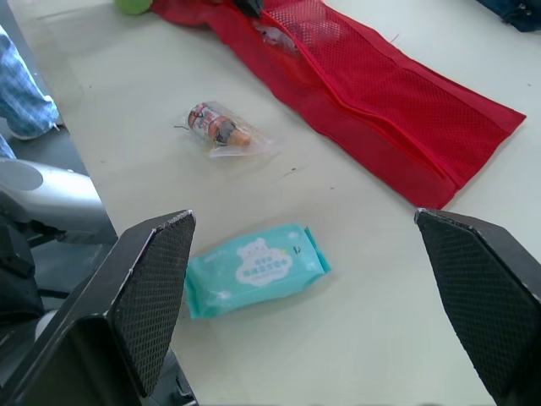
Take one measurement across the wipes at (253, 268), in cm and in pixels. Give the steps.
True size ≈ 4.8 cm
Edge pixels: (244, 235), (263, 301)
Size in pixels = √((263 − 244)² + (301 − 235)²) = 69 px
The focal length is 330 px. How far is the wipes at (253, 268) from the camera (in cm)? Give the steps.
Distance = focal length × true size ÷ size in pixels = 330 × 4.8 ÷ 69 = 23.0 cm
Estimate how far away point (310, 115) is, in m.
0.344
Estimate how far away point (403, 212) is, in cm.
28.7
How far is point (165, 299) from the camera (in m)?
0.075
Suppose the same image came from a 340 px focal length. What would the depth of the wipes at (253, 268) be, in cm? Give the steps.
Distance = focal length × true size ÷ size in pixels = 340 × 4.8 ÷ 69 = 23.7 cm
